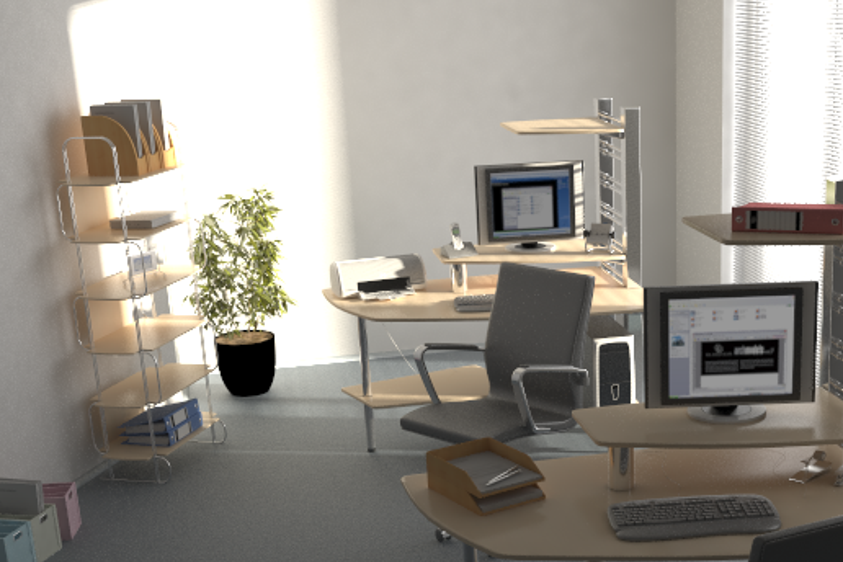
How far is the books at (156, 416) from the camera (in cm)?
690.1
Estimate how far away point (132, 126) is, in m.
6.516
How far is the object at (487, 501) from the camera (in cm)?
434.8
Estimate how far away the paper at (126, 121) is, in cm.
642.6
